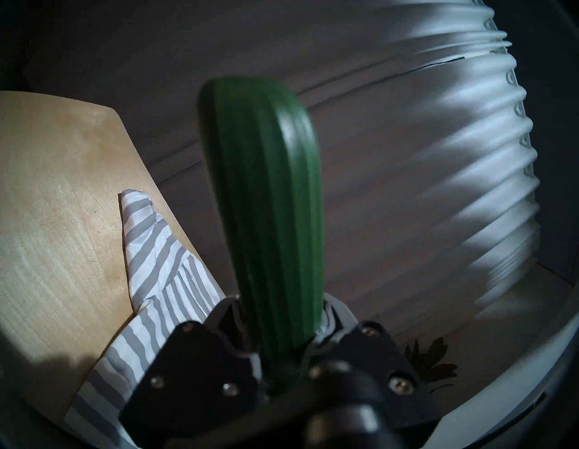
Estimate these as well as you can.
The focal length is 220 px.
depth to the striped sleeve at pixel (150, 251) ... 29.7 cm
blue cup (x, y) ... can't see any blue cup
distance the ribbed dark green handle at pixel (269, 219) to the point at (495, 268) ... 209.4 cm
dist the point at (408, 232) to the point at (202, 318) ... 118.3 cm
